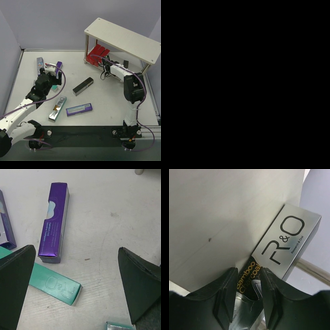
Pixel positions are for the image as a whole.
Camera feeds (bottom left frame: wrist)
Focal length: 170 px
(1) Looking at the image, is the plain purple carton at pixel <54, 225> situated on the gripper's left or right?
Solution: Left.
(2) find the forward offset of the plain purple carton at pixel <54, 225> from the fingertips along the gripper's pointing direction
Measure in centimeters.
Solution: 14.8 cm.
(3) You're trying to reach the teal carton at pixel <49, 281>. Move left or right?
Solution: Left.
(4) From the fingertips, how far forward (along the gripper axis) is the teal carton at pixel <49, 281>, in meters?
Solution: 0.035 m.
